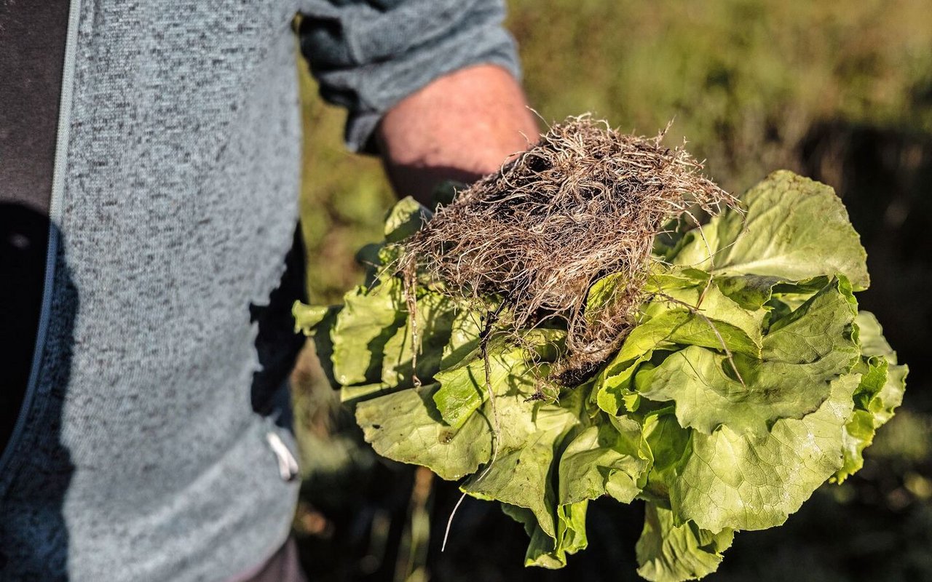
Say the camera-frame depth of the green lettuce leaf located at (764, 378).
The green lettuce leaf located at (764, 378) sits about 578 mm away.
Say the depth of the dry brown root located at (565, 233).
The dry brown root located at (565, 233) sits about 602 mm away.
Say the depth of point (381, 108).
Point (381, 108) sits about 793 mm away.
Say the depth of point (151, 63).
Point (151, 63) sits about 640 mm away.
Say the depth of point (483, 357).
Point (483, 357) sits about 591 mm away.
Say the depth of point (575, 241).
Point (575, 241) sits about 597 mm away.
